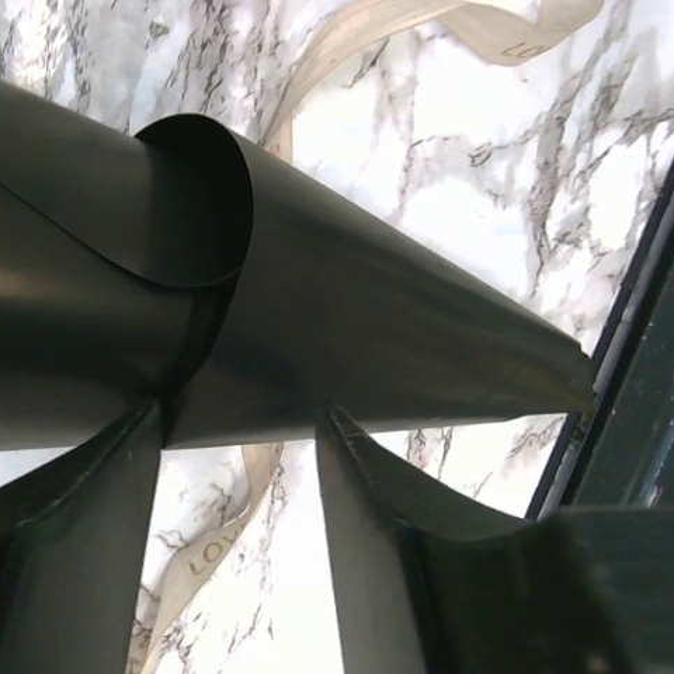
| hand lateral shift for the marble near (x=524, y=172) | Right by 13.3 cm. |
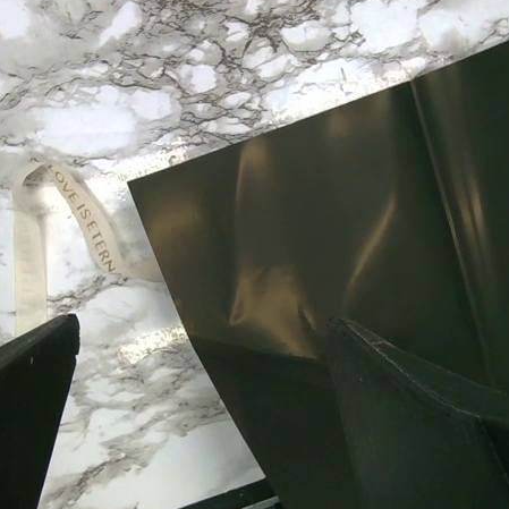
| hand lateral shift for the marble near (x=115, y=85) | Left by 7.6 cm. |
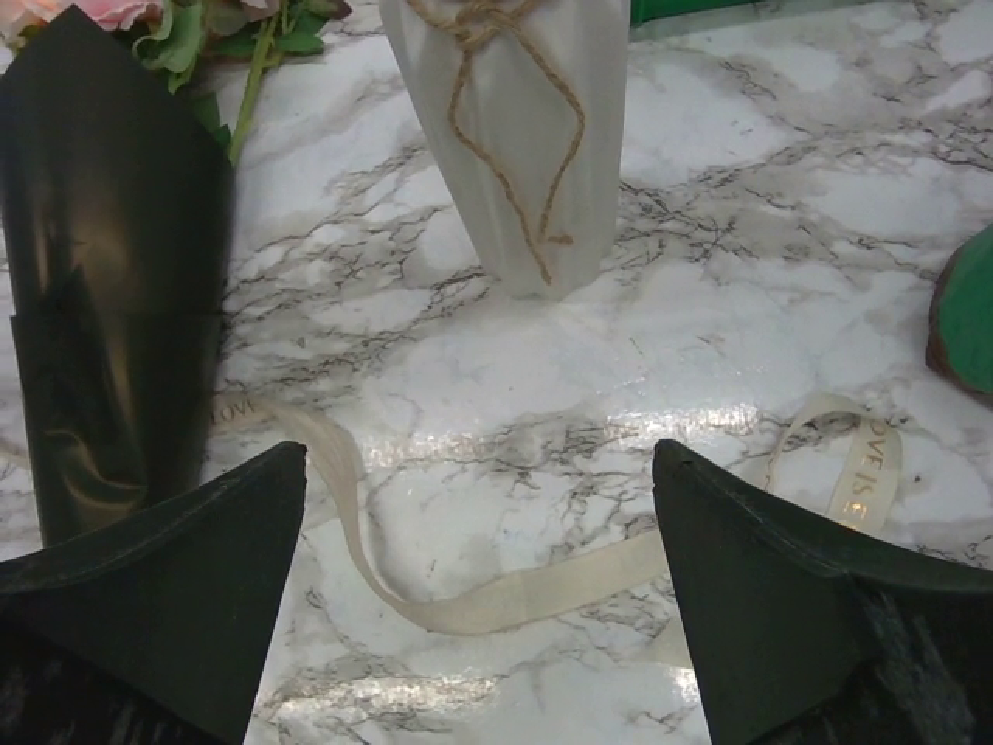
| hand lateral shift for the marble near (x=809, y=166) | Right by 19.0 cm. |
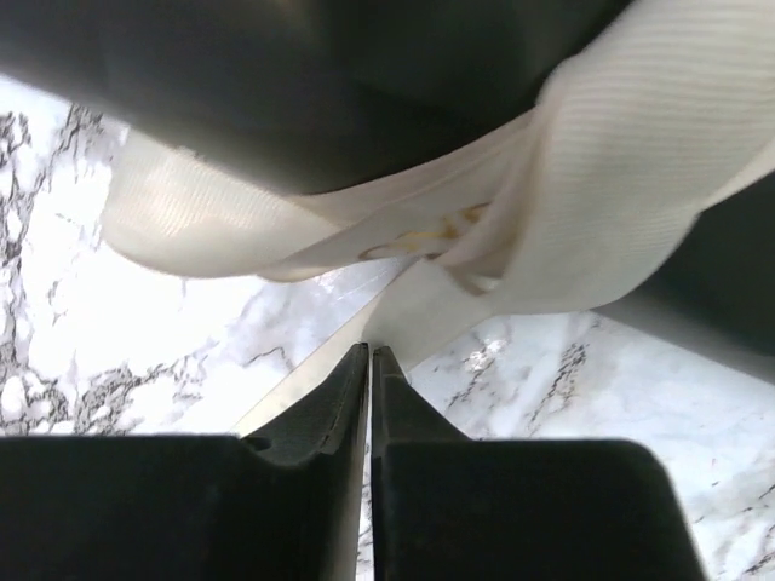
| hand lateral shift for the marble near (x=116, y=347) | Left by 9.3 cm. |
